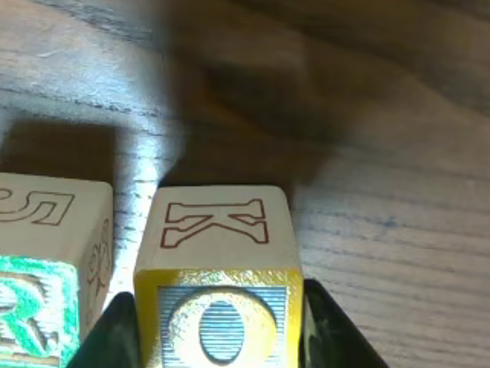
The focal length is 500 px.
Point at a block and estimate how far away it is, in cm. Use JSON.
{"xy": [12, 258], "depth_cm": 8.7}
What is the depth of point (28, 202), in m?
0.102
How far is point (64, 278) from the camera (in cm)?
8.8
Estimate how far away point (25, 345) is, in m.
0.094
